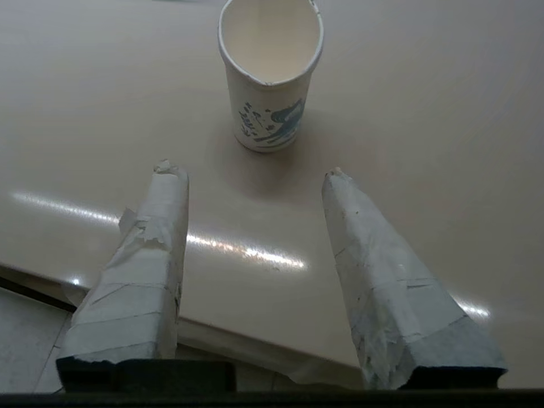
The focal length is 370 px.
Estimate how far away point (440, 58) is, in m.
0.30
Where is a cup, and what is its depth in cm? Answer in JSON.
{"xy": [271, 29], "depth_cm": 20.1}
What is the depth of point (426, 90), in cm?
29.1
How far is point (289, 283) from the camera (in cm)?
23.1
